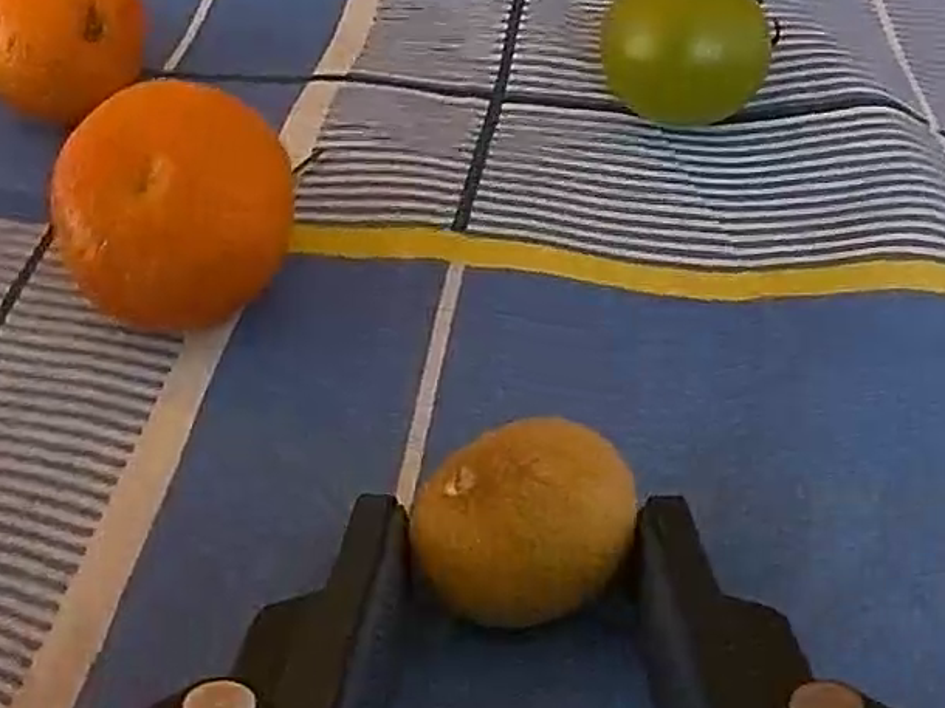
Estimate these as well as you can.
(1) Excluding the object nearer the right edge of the view, which one remains, the green fruit at (680, 39) or the small brownish-yellow oval fruit at (525, 521)?
Solution: the small brownish-yellow oval fruit
(2) To drag a selection box from the center of the green fruit at (680, 39) to the center of the small brownish-yellow oval fruit at (525, 521) in top-origin pixel coordinates, would the y displacement be negative or positive?
Solution: positive
(3) With x increasing toward the image's left edge, which of the green fruit at (680, 39) or the small brownish-yellow oval fruit at (525, 521) has the larger x?
Solution: the small brownish-yellow oval fruit
(4) If the arm drove the camera straight at either of the green fruit at (680, 39) or the small brownish-yellow oval fruit at (525, 521) at the same speed, which would leave more time to stop before impact?
Solution: the green fruit
